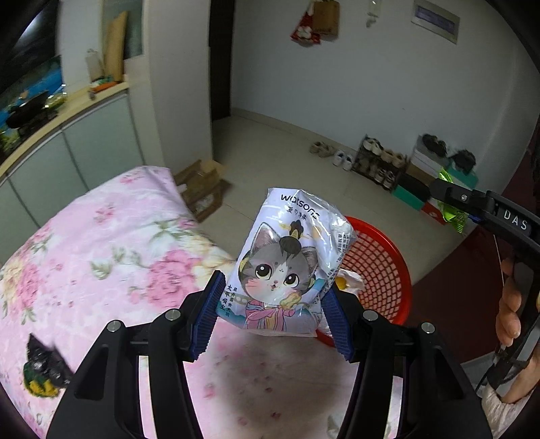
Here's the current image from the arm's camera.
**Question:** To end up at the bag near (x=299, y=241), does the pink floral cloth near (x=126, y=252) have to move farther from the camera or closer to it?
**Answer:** Closer

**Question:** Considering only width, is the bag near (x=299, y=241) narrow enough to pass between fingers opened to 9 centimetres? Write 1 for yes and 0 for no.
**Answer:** 1

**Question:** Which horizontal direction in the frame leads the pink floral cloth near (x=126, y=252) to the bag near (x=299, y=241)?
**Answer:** Right

